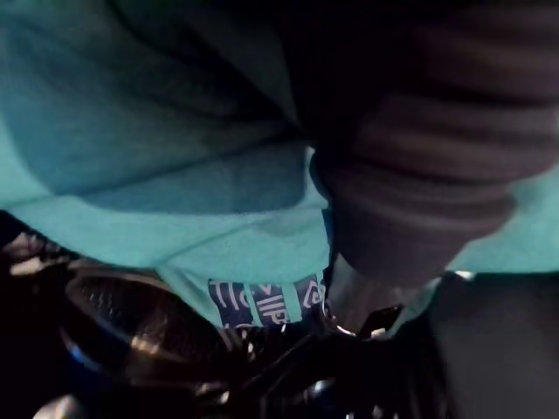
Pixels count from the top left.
Question: How much distance separates the camera from the spot at [133, 90]?
A) 5 centimeters
B) 8 centimeters
Answer: B

Question: What depth does the camera see the spot at [45, 28] at?
A) 7 centimeters
B) 4 centimeters
Answer: A

Question: Estimate depth: the spot at [9, 147].
A) 8 centimeters
B) 17 centimeters
Answer: A

